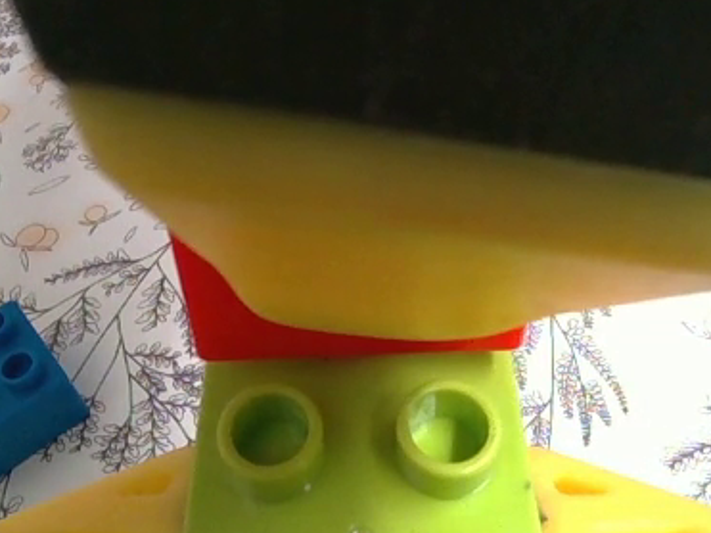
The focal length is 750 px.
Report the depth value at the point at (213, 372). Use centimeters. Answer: 8 cm
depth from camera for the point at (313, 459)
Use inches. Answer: 3 in
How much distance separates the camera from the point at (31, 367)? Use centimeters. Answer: 17 cm
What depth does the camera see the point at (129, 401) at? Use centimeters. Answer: 19 cm
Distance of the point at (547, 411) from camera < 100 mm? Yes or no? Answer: No
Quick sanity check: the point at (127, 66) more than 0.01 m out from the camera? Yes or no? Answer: Yes
